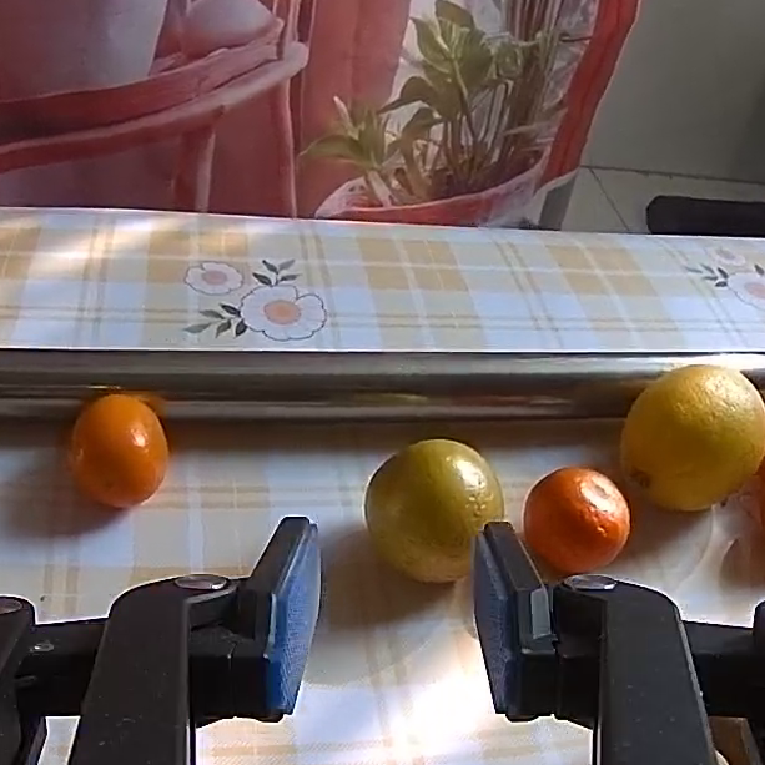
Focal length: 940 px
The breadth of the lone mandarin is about 4 cm.
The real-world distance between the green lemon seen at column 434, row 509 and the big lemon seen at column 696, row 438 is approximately 11 cm.
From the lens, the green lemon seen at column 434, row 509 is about 29 cm away.
